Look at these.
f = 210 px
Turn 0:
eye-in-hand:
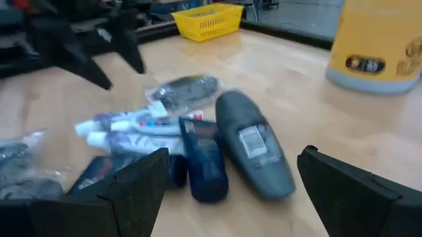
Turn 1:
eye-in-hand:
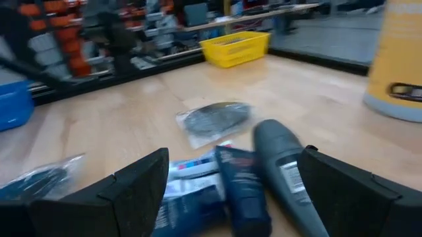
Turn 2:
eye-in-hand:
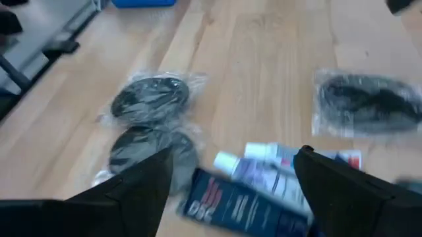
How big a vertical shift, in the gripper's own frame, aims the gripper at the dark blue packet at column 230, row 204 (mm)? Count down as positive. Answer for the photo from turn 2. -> 67
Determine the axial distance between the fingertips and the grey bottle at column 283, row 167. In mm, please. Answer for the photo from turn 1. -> 51
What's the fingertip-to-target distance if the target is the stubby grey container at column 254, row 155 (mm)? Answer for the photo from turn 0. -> 63
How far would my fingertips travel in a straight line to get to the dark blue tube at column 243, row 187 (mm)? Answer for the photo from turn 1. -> 68
